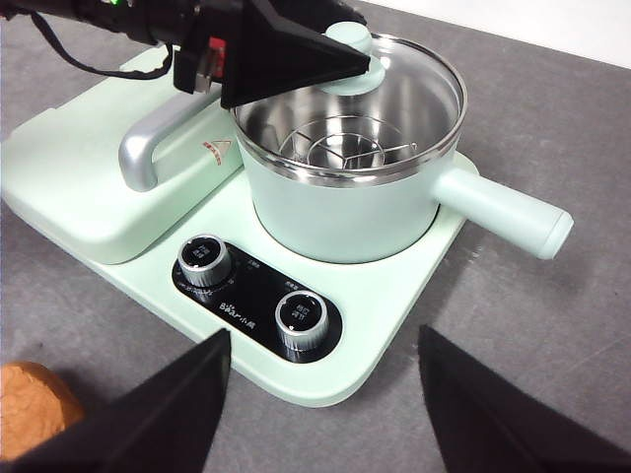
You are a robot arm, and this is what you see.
<question>Distance of the steel rack located at (345, 148) from the lens? (in cm) Number only.</question>
<answer>36.3</answer>
<question>Distance of the spot at (595, 305) from the lens? (in cm) Number only.</question>
<answer>35.8</answer>
<question>Distance of the spot at (118, 435) from the lens? (in cm) Number only.</question>
<answer>7.3</answer>
<question>Distance of the spot at (19, 319) from the lens? (in cm) Number only.</question>
<answer>36.6</answer>
